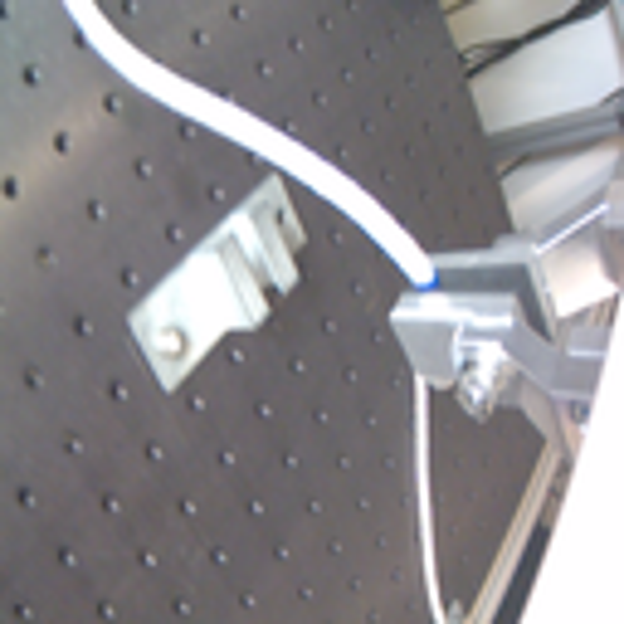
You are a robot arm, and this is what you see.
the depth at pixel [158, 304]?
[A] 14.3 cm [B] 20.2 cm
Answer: B
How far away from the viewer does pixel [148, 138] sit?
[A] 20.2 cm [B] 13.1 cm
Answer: A
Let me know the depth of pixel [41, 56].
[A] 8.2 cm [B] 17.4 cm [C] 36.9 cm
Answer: B
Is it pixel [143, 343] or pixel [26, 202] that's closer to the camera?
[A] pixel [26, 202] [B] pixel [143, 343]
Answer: A
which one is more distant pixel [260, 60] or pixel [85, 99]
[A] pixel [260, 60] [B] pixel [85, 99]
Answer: A
